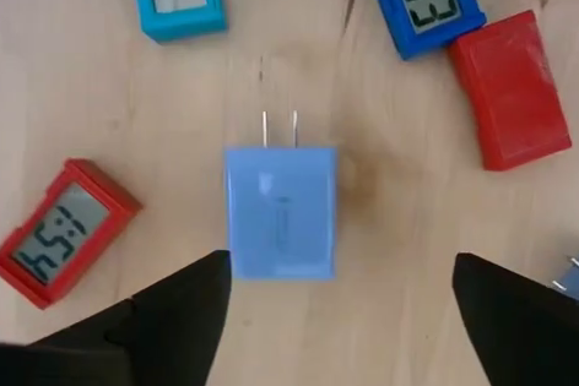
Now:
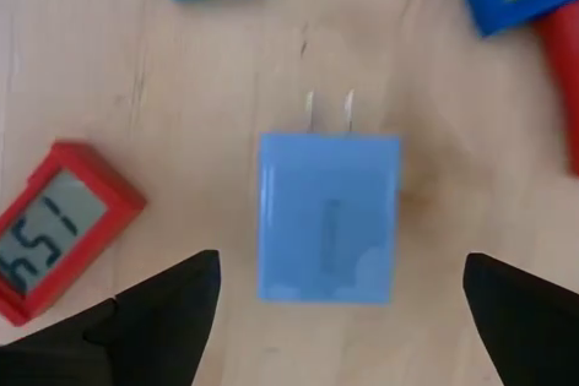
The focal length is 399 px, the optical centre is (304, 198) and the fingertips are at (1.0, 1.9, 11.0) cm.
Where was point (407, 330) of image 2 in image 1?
[358, 300]
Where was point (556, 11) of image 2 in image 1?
[458, 40]
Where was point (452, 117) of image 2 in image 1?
[383, 126]
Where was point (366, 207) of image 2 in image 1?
[310, 205]
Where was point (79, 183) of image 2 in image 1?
[86, 193]
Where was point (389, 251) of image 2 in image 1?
[331, 236]
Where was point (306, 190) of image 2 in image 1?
[262, 192]
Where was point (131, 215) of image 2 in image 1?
[130, 216]
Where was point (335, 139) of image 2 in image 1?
[282, 151]
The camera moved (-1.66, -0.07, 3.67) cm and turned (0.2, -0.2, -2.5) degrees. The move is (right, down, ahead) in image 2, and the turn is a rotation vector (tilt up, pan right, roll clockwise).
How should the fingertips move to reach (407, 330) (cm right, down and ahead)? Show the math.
Match in image 1: (358, 300)
Lens distortion: small
Corrected for the turn = (358, 300) rotated by (-0.2, 0.2, 2.5) degrees = (355, 304)
Disparity in x = 355 - 407 = -52 px
Pixels from centre = 355 - 304 = 51 px
Depth = (focal length * move right - pixels from centre * move ahead) / disparity = (399 * (-1.66) - 51 * 3.67) / (-52) = (-662.34 - 187.17) / (-52) = -849.51 / (-52) = 16.3 cm
Right of the camera = (x - centre x) * depth / focal length = (407 - 304) * 16.3 / 399 = 4.2 cm
Down from the camera = (y - centre y) * depth / focal length = (330 - 198) * 16.3 / 399 = 5.4 cm
Offset = (right, down, depth) - fingertips = (4.2, 5.4, 16.3) - (1.0, 1.9, 11.0) = (3.2, 3.5, 5.3) cm
Between the fingers? no
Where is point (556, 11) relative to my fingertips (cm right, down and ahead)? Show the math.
Match in image 1: (458, 40)
Lens distortion: small
Corrected for the turn = (458, 40) rotated by (-0.2, 0.2, 2.5) degrees = (466, 48)
Disparity in x = 466 - 556 = -90 px
Pixels from centre = 466 - 304 = 162 px
Depth = (focal length * move right - pixels from centre * move ahead) / disparity = (399 * (-1.66) - 162 * 3.67) / (-90) = (-662.34 - 594.54) / (-90) = -1256.88 / (-90) = 14.0 cm
Right of the camera ≈ 9.0 cm
Down from the camera ≈ -6.7 cm
Offset = (right, down, depth) - fingertips = (9.0, -6.7, 14.0) - (1.0, 1.9, 11.0) = (8.0, -8.6, 3.0) cm
Between the fingers? no
